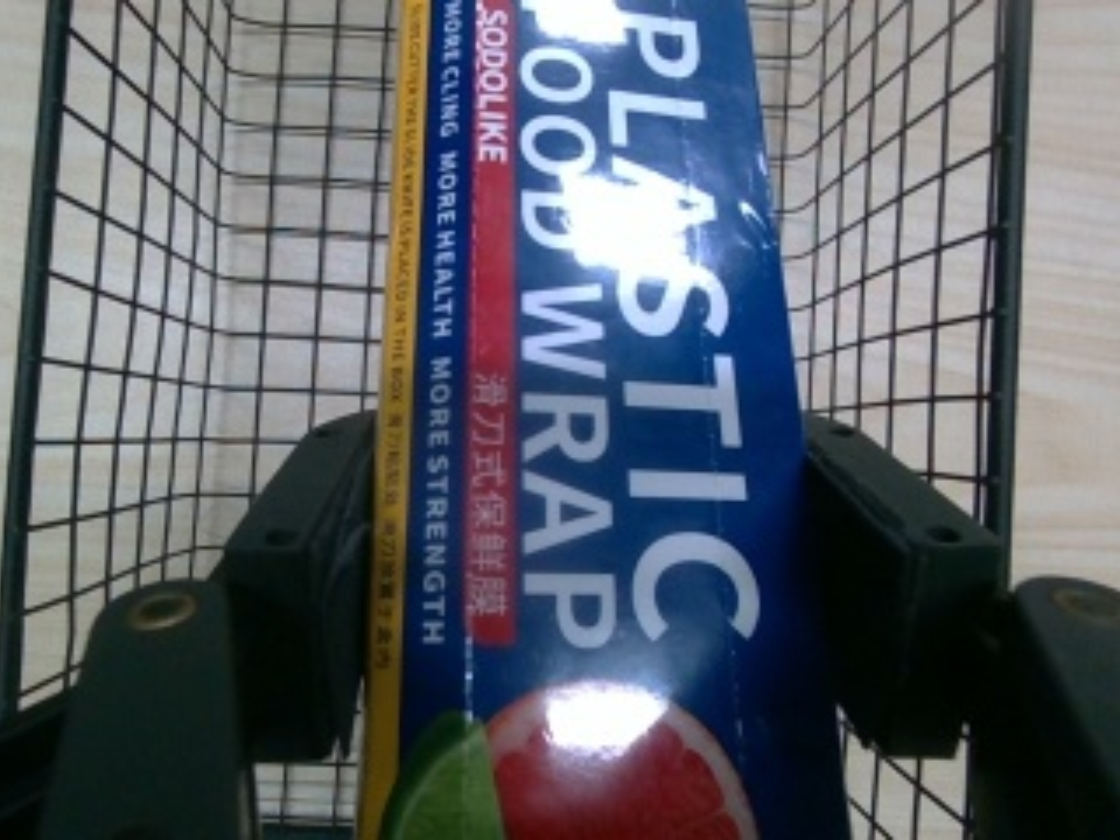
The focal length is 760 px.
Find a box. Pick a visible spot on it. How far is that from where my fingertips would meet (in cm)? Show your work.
Where the fingertips would meet: at (569, 470), depth ≈ 11.4 cm
Box: at (600, 705), depth ≈ 6.7 cm
Forward = object depth − fingertip depth = 6.7 − 11.4 = -4.7 cm
Right of the fingertips ≈ -0.1 cm
Down from the fingertips ≈ 1.8 cm
Distance = √(forward² + right² + down²) = √((-4.7)² + (-0.1)² + 1.8²) = 5.0 cm
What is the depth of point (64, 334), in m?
0.184
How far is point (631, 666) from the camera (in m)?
0.068
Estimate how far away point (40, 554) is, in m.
0.184
